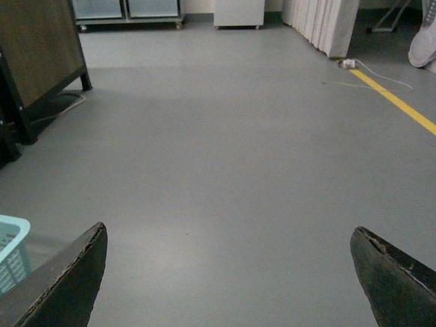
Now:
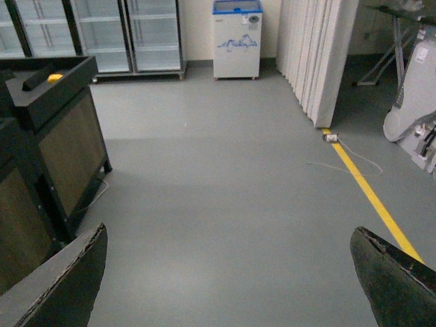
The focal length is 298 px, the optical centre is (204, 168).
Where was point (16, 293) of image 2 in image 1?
on the gripper
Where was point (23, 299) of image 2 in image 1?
on the gripper
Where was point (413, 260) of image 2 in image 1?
on the gripper
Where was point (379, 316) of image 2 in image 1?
on the gripper
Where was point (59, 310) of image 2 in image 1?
on the gripper
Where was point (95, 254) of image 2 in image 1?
on the gripper
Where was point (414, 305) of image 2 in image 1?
on the gripper
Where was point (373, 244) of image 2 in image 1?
on the gripper
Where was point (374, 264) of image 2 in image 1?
on the gripper
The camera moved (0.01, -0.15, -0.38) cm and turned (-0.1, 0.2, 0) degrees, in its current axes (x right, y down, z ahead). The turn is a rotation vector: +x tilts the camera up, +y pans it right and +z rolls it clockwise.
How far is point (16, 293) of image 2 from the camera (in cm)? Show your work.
Same point in image 1: it moves with the camera, so can't triangulate
Depth ≈ 6.7 cm
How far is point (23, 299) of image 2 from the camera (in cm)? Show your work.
Same point in image 1: it moves with the camera, so can't triangulate
Depth ≈ 6.5 cm
